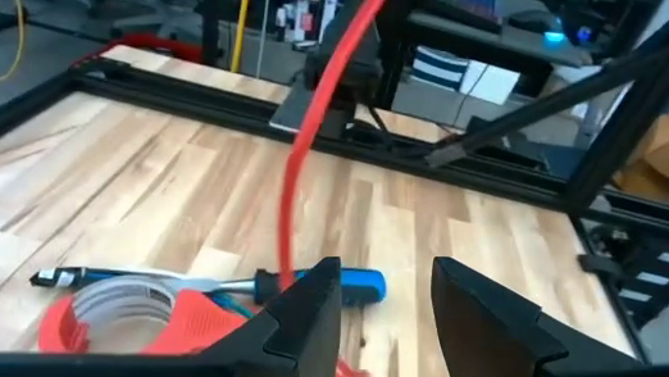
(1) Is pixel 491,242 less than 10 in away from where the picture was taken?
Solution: No.
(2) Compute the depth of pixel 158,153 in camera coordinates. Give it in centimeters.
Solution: 51.7 cm.
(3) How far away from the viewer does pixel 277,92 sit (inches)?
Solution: 27.7 in.
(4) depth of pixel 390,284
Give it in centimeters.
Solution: 42.1 cm.
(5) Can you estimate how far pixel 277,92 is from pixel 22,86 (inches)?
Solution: 80.4 in.
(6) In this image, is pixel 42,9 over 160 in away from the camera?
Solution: No.
